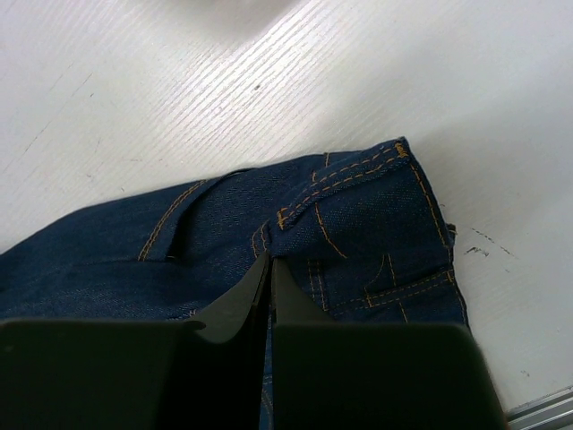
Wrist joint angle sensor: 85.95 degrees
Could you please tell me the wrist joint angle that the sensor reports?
The wrist joint angle is 85.95 degrees.

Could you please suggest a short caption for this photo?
Dark blue denim on a white surface

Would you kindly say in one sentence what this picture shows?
A folded piece of dark blue denim with orange stitching lies on a white surface, with the dark gripper in the foreground.

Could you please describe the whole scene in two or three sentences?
A dark blue denim garment with orange stitching lies folded on a scuffed white surface. The black fingers of a gripper cover part of it at the bottom of the view. A strip of metal can be seen in the lower right corner.

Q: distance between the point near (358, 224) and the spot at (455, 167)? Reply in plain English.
Measured point to point, the point near (358, 224) and the spot at (455, 167) are 2.9 in apart.

